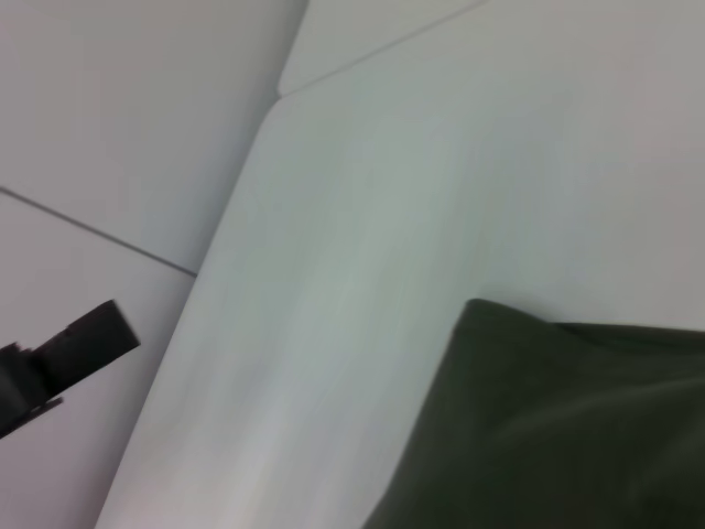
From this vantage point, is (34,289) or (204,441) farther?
(34,289)

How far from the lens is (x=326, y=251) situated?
1.569 ft

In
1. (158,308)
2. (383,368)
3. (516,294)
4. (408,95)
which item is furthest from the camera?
(158,308)

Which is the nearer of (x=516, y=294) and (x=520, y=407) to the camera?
(x=520, y=407)

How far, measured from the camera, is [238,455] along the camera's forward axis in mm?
463

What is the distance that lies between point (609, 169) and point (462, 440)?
0.14m

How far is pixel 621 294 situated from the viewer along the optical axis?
26.6cm

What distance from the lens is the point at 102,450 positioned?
64.9 centimetres

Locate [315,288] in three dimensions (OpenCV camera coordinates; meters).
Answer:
(-0.031, 0.015, 0.470)

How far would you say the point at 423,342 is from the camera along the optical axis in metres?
0.35

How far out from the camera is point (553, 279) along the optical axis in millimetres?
298

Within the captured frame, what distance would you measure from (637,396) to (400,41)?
36.7cm

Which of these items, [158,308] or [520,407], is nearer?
[520,407]

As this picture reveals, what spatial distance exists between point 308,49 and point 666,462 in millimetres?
561

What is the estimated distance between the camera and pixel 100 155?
64.0cm

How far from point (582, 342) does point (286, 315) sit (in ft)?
0.87

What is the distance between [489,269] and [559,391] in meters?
0.09

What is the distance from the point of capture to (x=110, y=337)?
12.89 inches

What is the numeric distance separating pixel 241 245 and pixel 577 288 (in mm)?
386

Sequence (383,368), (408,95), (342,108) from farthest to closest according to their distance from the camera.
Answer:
1. (342,108)
2. (408,95)
3. (383,368)

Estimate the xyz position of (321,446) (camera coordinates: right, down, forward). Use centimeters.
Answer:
(-2.2, 10.4, 39.0)

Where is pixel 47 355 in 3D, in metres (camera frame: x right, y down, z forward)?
(-0.153, 0.043, 0.332)

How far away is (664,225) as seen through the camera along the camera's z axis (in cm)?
26.4
